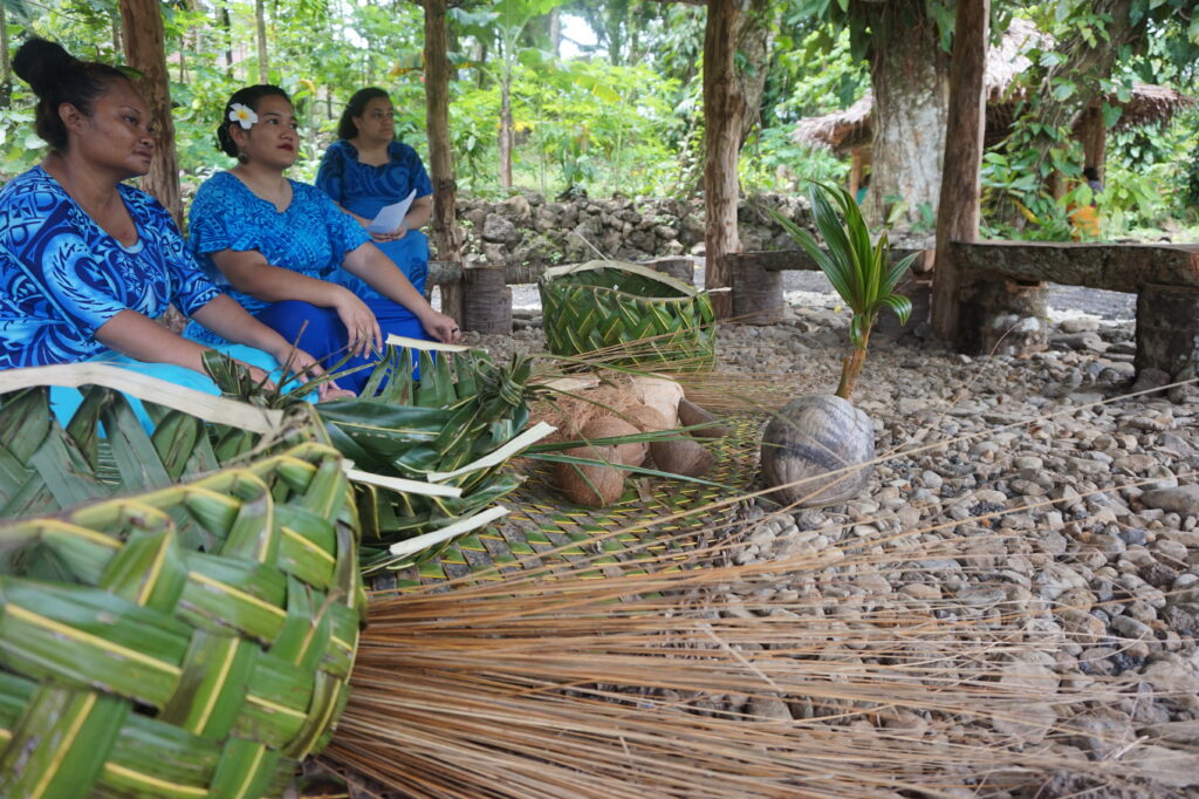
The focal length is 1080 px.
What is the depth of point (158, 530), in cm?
96.6
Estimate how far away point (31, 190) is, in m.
1.88
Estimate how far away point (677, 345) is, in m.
2.51
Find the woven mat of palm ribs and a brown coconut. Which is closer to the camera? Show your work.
Woven mat of palm ribs: at (594, 530), depth ≈ 174.1 cm
Brown coconut: at (590, 477), depth ≈ 191.5 cm
Depths: 174.1 < 191.5
Answer: woven mat of palm ribs
